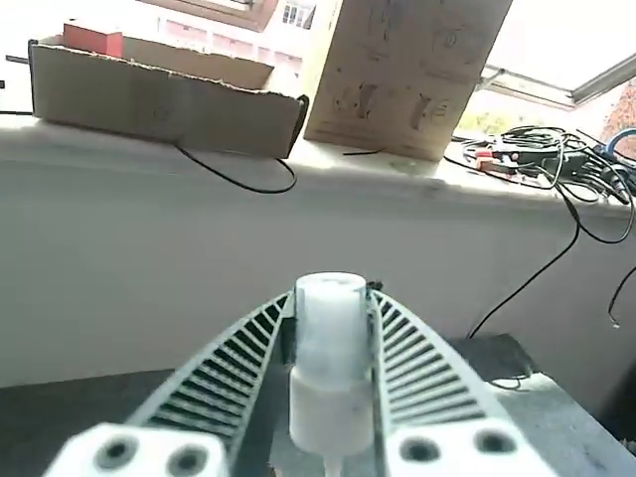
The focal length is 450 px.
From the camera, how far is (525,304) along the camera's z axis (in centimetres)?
71.5

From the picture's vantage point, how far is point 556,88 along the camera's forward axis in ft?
3.573

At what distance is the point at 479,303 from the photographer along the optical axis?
670mm

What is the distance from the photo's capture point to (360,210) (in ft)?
1.583

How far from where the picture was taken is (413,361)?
0.330 ft

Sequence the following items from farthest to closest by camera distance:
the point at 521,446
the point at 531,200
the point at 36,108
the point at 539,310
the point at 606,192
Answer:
1. the point at 539,310
2. the point at 606,192
3. the point at 531,200
4. the point at 36,108
5. the point at 521,446

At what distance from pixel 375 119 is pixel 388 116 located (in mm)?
15

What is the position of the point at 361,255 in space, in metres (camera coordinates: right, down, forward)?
(0.051, 0.021, 0.521)

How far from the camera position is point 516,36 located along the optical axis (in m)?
0.948

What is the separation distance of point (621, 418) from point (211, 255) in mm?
1266

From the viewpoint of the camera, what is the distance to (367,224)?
49.8 centimetres

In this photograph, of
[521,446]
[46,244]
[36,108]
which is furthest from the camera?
[46,244]

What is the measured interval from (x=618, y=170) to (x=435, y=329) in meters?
0.359

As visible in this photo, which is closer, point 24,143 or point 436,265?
point 24,143

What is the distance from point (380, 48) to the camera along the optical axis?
42.2 cm

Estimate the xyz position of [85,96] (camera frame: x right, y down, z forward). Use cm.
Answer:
(-15.1, -9.1, 29.3)

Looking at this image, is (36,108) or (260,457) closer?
(260,457)

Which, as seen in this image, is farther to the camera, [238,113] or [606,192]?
[606,192]

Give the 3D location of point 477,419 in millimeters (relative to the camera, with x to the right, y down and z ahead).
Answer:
(29, 33, 82)

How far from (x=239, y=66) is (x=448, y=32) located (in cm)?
20.3

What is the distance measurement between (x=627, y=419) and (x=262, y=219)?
4.150 feet

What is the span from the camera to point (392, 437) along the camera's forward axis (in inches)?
3.06
